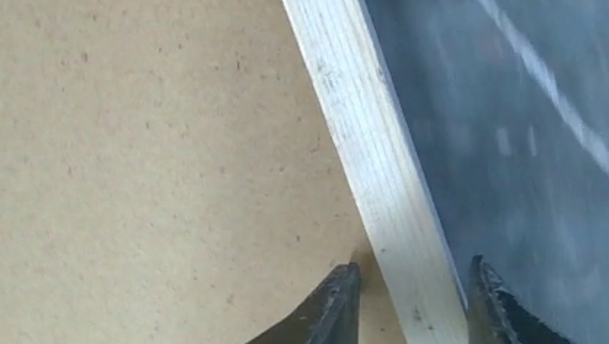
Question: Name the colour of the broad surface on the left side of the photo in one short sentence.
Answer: The surface on the left is tan.

Question: Distance of the rail seen at (341, 73) from the lens?
Answer: The distance between the lens and the rail seen at (341, 73) is 14.7 centimeters.

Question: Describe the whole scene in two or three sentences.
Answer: A pale strip that looks like wood runs diagonally between a speckled tan surface on the left and a dark blue-grey surface with a whitish streak on the right. Two dark gripper fingers reach in from the bottom edge, one on each side of the strip.

Question: Does the point at (287, 226) sit beyond the 20 centimeters mark from the camera? Answer yes or no.
Answer: no

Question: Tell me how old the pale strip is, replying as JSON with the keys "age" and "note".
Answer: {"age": null, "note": "The age of the strip can't be told from the photo."}

